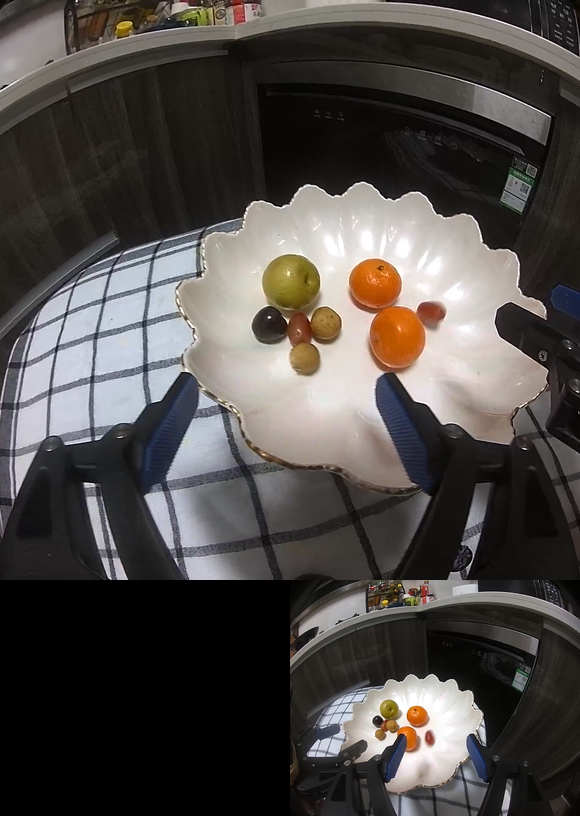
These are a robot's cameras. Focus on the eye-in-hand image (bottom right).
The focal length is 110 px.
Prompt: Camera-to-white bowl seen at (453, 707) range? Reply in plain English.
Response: Judging by eye, the white bowl seen at (453, 707) is 0.258 m from the camera.

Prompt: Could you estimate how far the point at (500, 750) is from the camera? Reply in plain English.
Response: Along the camera's viewing axis, the point at (500, 750) is 0.443 m out.

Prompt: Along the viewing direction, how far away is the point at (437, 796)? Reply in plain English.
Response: Relative to the camera, the point at (437, 796) sits at a depth of 0.139 m.

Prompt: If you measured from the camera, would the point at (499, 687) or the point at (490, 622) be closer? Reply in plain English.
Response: Between the point at (499, 687) and the point at (490, 622), the one closer to the camera is the point at (490, 622).

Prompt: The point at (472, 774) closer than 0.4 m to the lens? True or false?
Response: true

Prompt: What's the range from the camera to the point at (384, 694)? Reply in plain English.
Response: The point at (384, 694) appears at a camera distance of 0.287 m.

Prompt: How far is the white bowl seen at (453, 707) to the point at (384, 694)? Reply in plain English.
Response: Measured point to point, the white bowl seen at (453, 707) and the point at (384, 694) are 0.191 m apart.

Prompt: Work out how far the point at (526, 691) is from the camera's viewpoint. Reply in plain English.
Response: The camera's distance to the point at (526, 691) comes out to 0.256 m.

